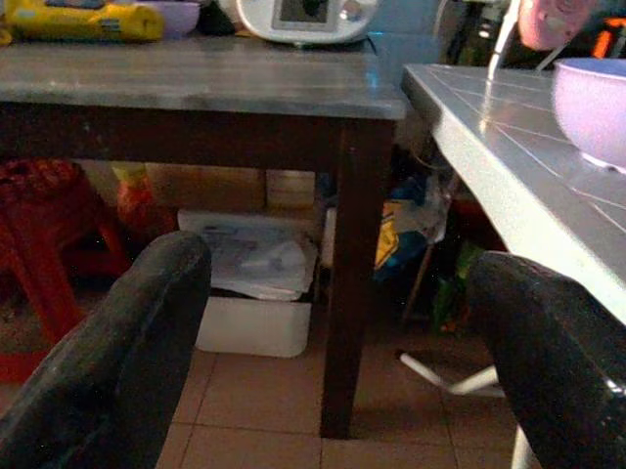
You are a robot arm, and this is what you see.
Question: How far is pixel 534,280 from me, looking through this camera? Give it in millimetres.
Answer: Estimated at 77 mm.

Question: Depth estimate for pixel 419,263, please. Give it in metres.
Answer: Pixel 419,263 sits about 1.079 m away.

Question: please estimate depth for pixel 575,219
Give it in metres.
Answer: Somewhere near 0.227 m.

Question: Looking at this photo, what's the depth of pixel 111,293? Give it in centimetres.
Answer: 7.1 cm from the camera.

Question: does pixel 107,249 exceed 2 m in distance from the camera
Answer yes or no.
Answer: no

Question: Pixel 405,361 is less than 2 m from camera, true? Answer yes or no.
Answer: yes

